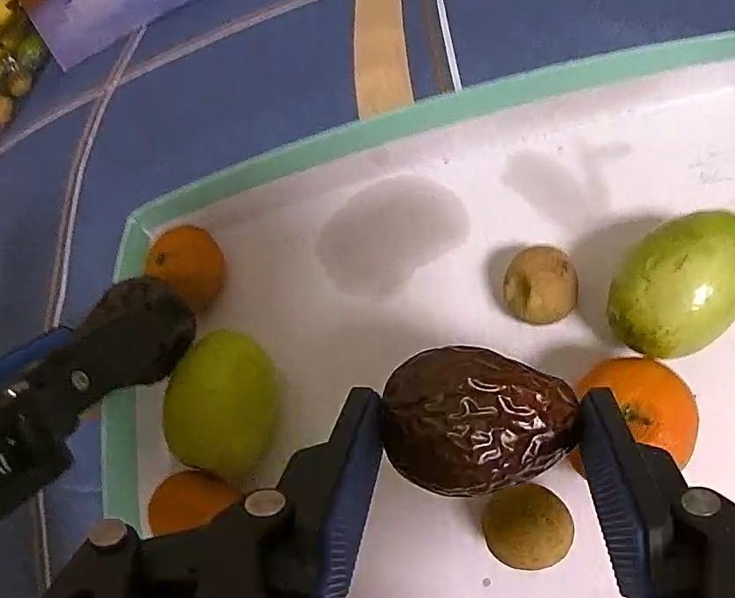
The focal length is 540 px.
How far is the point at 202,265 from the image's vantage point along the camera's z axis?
208mm

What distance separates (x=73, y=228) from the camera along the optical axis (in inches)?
11.31

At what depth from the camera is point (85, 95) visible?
352 millimetres

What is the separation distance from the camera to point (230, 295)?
22.0cm

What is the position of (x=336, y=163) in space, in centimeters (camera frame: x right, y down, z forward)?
(-1.3, -5.3, 20.9)

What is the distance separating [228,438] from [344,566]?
0.307ft

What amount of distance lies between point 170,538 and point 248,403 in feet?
0.30

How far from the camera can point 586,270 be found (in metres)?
0.17

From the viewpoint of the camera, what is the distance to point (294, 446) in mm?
186

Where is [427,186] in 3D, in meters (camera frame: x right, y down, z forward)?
(0.023, -0.044, 0.205)

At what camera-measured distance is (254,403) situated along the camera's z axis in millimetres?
171

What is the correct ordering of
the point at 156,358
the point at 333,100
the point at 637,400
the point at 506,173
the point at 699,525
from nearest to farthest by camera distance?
the point at 699,525 → the point at 637,400 → the point at 156,358 → the point at 506,173 → the point at 333,100

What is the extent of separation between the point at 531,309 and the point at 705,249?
5.5 centimetres

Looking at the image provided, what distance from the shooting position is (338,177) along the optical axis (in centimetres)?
21.4

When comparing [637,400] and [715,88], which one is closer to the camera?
[637,400]

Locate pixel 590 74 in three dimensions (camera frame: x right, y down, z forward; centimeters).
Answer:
(8.0, -8.3, 17.2)

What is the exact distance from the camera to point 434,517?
0.521 ft

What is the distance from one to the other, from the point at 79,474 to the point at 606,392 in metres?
0.24

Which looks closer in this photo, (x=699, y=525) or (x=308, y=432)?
(x=699, y=525)

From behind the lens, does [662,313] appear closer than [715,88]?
Yes

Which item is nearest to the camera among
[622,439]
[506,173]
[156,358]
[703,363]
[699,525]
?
[699,525]

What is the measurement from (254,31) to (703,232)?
274mm

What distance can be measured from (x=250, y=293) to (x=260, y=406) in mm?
59
